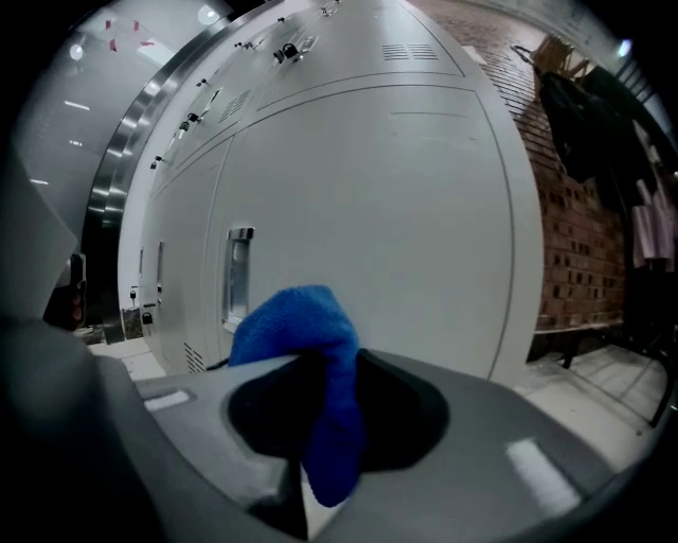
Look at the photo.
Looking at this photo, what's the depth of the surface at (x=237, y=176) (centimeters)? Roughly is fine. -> It's roughly 15cm from the lens.
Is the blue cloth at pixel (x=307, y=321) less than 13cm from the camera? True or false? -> True.
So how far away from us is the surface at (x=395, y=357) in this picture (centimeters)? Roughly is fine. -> It's roughly 8cm from the lens.
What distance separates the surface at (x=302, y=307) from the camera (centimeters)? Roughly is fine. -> Around 9cm.
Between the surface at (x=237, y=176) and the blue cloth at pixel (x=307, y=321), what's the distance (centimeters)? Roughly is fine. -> Best guess: 18cm.
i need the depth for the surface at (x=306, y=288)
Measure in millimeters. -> Depth: 95mm.
